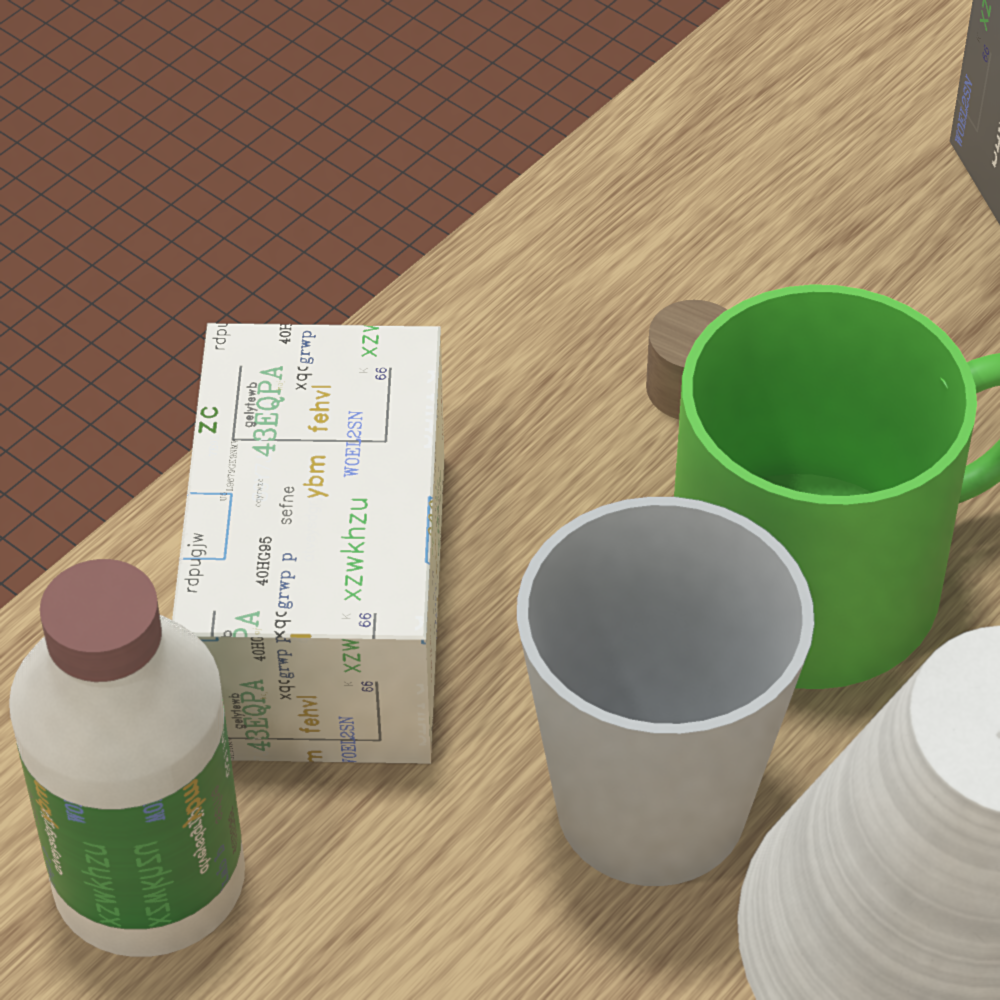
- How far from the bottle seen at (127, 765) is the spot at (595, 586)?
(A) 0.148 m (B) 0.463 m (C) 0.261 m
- A
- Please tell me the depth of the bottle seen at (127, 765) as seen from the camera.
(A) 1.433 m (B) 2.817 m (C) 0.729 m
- C
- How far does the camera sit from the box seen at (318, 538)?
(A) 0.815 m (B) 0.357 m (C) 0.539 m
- A
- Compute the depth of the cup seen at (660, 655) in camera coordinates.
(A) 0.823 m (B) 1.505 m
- A
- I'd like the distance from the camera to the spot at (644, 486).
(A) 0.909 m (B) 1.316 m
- A
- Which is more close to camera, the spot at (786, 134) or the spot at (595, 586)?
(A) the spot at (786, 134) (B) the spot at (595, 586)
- B
